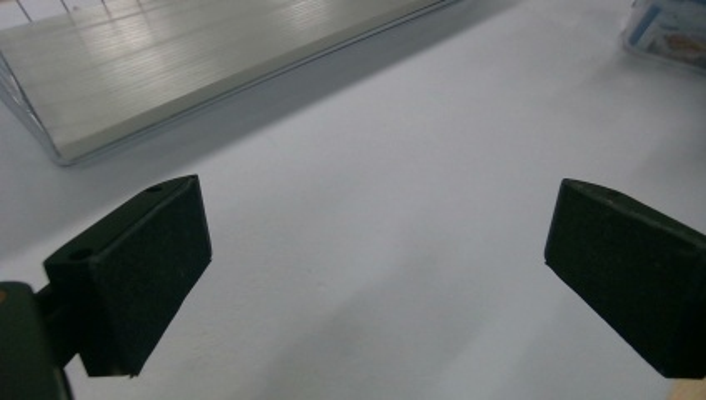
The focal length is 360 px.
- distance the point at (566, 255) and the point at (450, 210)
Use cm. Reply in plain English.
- Measured point to point, the point at (566, 255) and the point at (450, 210) are 11 cm apart.
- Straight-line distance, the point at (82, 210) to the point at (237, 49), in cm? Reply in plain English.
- In the real scene, the point at (82, 210) and the point at (237, 49) are separated by 14 cm, point to point.
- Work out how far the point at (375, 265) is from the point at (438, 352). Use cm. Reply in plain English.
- A straight line from the point at (375, 265) to the point at (438, 352) would be 5 cm long.
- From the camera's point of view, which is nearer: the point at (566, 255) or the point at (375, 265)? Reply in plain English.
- From the camera's viewpoint, the closer of the point at (566, 255) and the point at (375, 265) is the point at (566, 255).
